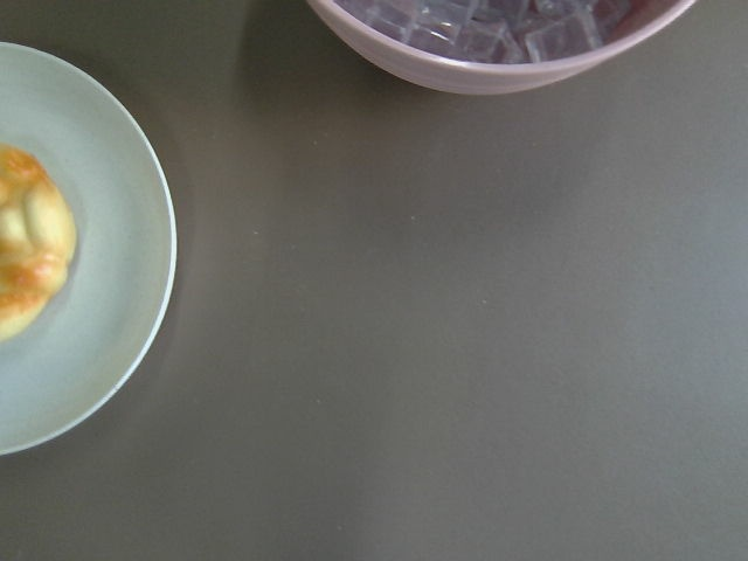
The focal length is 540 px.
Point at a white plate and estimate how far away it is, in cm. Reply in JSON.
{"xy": [66, 365], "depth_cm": 28.7}
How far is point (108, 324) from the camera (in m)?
0.287
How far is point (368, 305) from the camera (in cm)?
28.9
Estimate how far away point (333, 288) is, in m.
0.290
